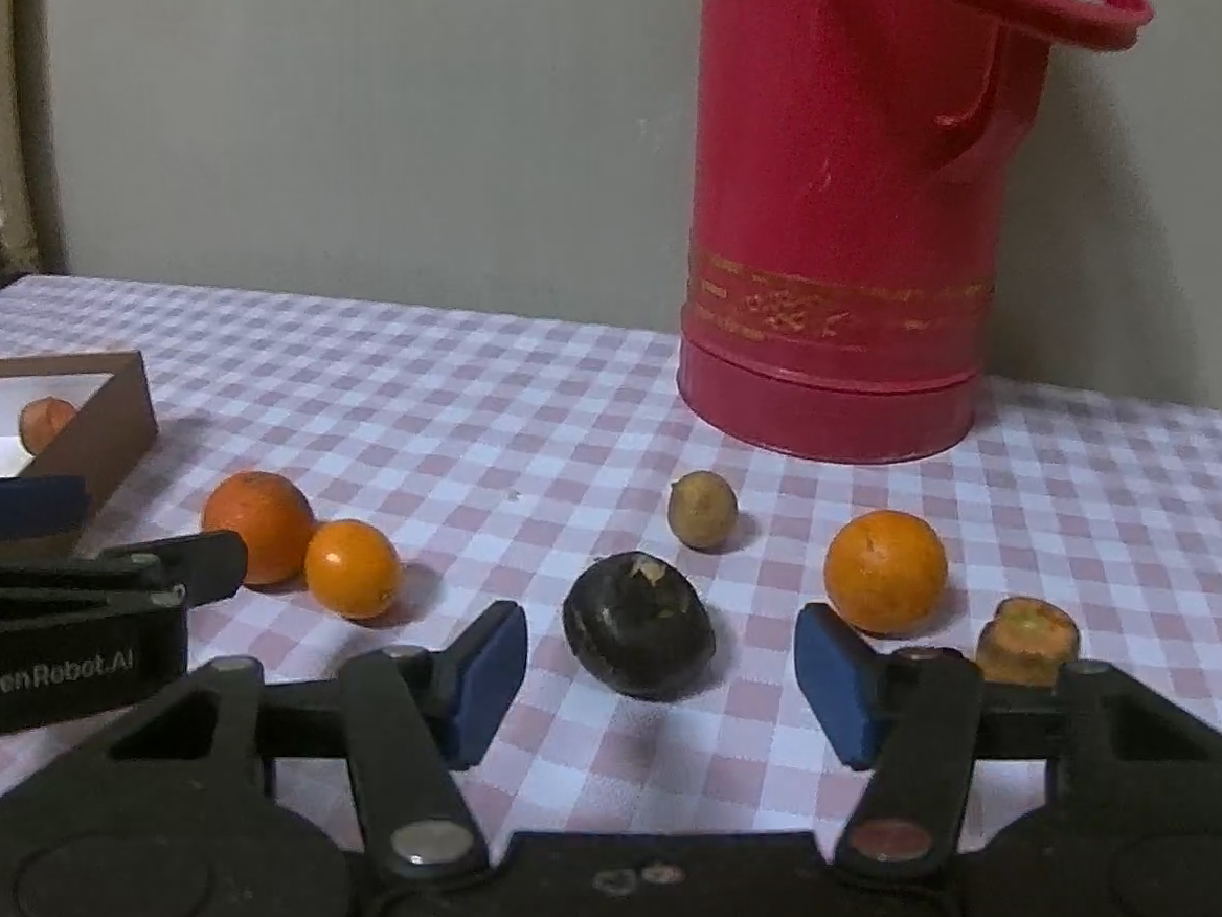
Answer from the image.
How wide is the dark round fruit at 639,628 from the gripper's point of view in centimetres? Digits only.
4.4
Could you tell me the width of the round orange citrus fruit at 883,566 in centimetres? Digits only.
3.8
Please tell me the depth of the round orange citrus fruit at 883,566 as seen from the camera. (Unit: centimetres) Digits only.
22.4
